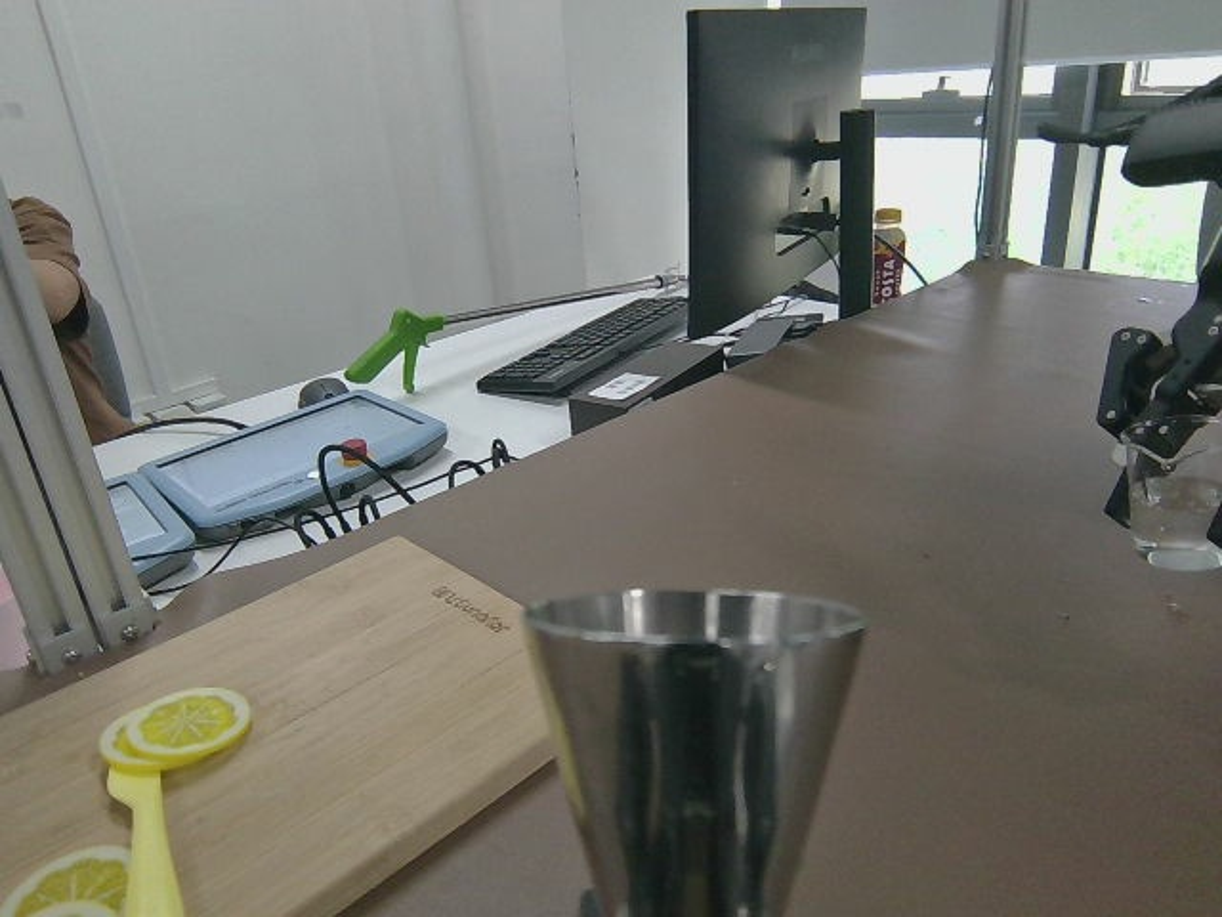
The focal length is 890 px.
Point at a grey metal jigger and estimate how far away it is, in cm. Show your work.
Position in the image: (694, 702)
Edge pixels: (558, 753), (827, 753)
Span in pixels = 827 - 558 = 269 px
Real span ≈ 3.5 cm
Depth = focal length * real span / span in pixels = 890 * 3.5 / 269 = 11.6 cm
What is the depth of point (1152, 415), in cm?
42.2
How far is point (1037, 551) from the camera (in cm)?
58.1
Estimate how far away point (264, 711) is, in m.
0.465
